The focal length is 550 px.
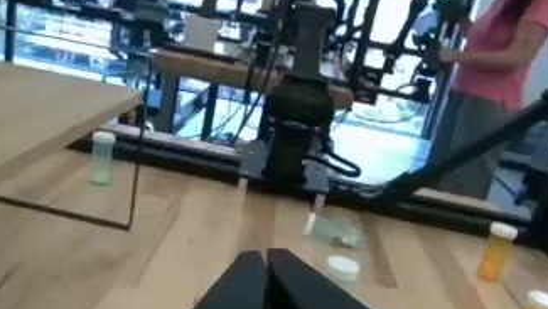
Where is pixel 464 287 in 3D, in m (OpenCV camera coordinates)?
(0.203, 0.144, 0.607)

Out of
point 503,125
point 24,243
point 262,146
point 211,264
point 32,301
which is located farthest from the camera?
point 262,146

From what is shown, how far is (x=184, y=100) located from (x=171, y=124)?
18.2cm

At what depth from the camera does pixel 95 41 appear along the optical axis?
399.3 centimetres

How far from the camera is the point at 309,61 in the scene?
0.741 metres

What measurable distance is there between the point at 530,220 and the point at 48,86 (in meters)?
0.680

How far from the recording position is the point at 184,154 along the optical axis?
2.675 feet

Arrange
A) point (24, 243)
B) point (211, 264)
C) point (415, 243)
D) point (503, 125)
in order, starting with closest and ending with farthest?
point (24, 243), point (211, 264), point (415, 243), point (503, 125)

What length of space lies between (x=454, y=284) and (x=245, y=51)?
6.207ft

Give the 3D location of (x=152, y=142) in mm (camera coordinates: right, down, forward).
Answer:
(-187, -18, 825)

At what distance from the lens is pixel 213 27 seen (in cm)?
230.6

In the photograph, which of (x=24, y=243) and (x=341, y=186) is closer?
(x=24, y=243)

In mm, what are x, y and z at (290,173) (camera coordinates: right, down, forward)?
(21, 26, 765)

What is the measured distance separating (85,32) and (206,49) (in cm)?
209.7

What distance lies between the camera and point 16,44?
4009 millimetres

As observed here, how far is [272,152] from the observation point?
763mm

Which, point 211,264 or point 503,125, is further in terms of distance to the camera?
point 503,125

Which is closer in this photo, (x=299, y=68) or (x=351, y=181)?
(x=299, y=68)

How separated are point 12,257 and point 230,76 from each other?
1.697 meters

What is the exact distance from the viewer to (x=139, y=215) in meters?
0.598

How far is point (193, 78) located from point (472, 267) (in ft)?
5.271

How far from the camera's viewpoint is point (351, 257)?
0.619m

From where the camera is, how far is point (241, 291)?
3.27 inches
